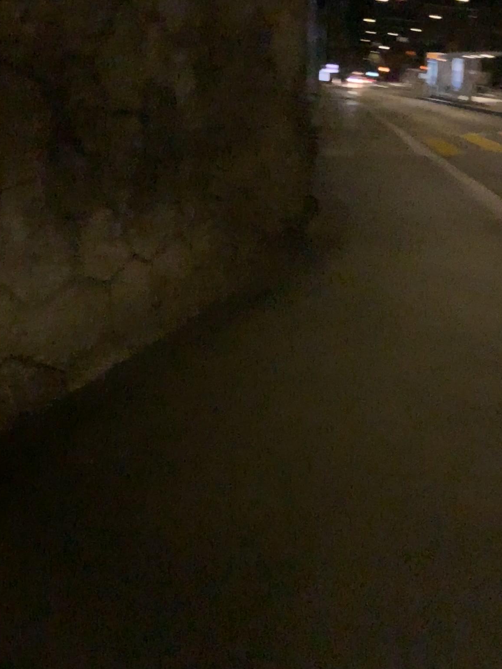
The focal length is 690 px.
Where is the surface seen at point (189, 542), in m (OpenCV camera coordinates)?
(-0.20, 0.67, 2.23)

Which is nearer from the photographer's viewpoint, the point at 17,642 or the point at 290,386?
the point at 17,642

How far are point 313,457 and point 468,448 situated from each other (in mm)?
657

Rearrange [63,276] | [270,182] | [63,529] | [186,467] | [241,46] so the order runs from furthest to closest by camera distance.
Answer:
[270,182], [241,46], [63,276], [186,467], [63,529]

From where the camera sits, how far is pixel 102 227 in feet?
10.6

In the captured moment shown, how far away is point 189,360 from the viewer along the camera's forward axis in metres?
3.60

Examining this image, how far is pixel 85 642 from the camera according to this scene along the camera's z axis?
72.4 inches

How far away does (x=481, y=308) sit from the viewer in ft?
14.6

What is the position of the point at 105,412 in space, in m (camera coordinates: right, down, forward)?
(-0.64, 0.34, 3.05)

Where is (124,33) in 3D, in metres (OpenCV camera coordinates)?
(-0.58, -1.38, 3.14)

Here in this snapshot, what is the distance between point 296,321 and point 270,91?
162 centimetres

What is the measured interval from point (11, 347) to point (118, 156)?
1.05 m

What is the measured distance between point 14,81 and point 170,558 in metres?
1.85

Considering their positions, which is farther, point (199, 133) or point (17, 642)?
point (199, 133)

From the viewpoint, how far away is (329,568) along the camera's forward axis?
6.97ft

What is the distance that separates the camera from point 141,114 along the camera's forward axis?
338 centimetres

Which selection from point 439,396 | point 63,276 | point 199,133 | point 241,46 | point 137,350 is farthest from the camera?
point 241,46

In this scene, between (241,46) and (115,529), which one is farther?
(241,46)

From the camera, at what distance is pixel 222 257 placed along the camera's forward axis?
450 centimetres

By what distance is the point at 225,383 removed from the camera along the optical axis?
336 centimetres

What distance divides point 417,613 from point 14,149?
2.15 metres

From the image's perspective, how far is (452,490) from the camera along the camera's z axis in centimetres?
253

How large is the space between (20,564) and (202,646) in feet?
2.13
